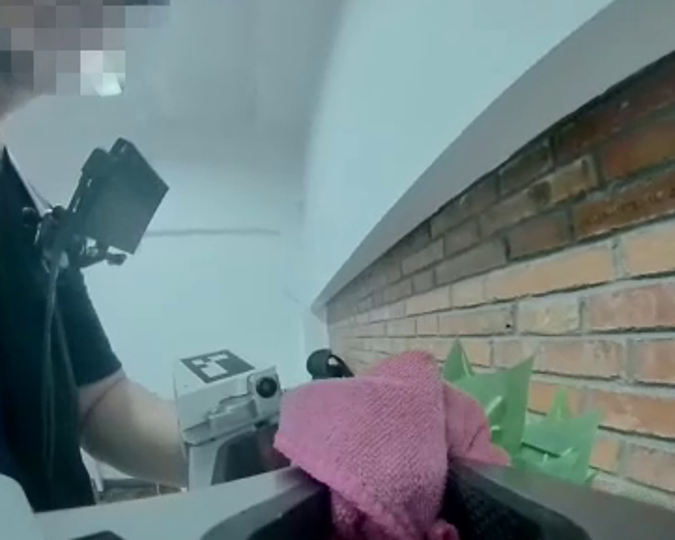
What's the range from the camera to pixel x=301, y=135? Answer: 290.9 cm
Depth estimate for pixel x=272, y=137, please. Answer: 286.1 cm
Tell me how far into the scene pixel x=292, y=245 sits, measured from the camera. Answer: 265.2 cm
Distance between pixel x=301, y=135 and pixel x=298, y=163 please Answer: 34.0 cm
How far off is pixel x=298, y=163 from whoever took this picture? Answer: 283.4 cm
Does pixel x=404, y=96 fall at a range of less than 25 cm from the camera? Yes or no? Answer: No
